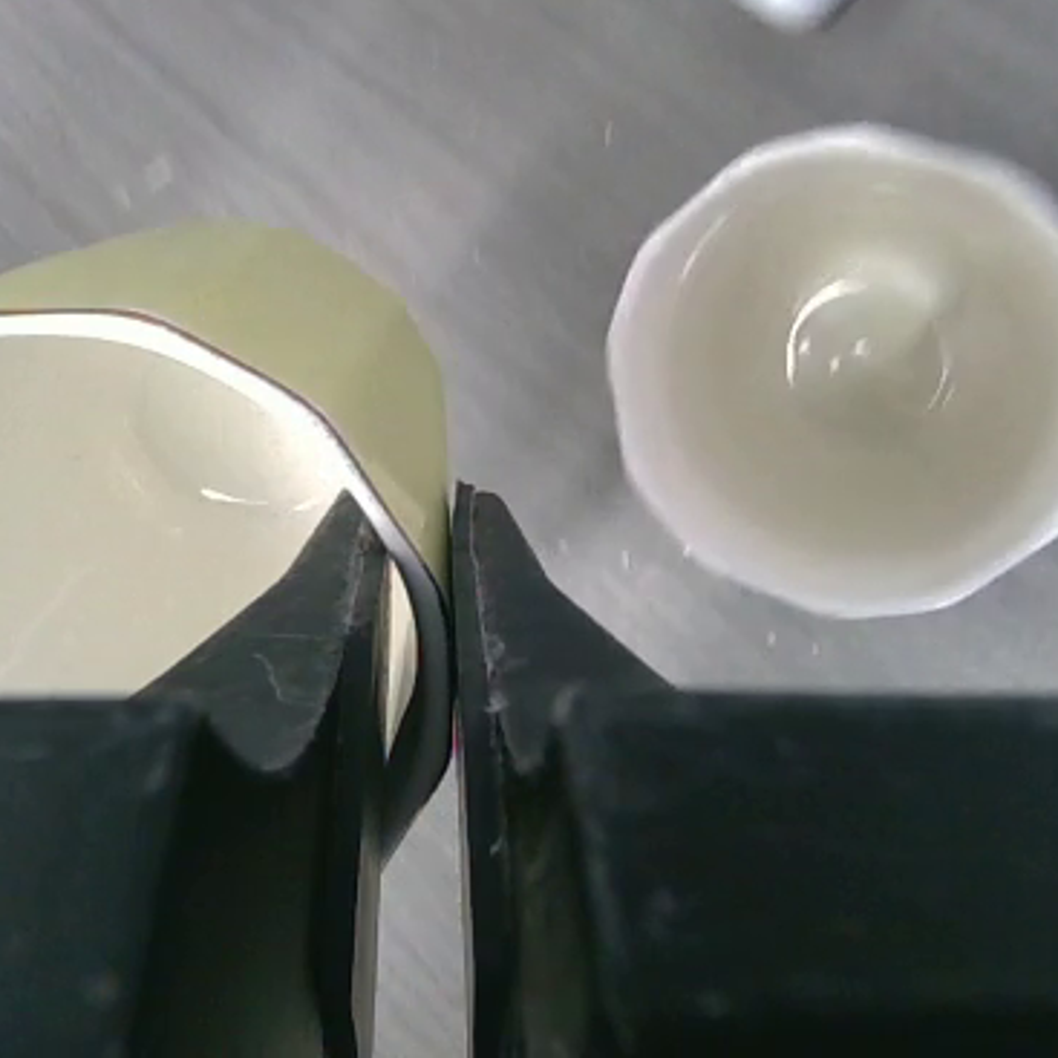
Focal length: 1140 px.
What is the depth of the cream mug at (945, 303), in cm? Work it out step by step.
Actual size ≈ 7.5 cm
Opposite edges: (924, 140), (983, 583)
Size in pixels = √((983 - 924)² + (583 - 140)²) = 447 px
Depth = focal length · actual size / size in pixels = 1140 · 7.5 / 447 = 19.1 cm
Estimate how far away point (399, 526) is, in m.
0.12
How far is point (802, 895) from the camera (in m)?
0.03
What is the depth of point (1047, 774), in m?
0.03
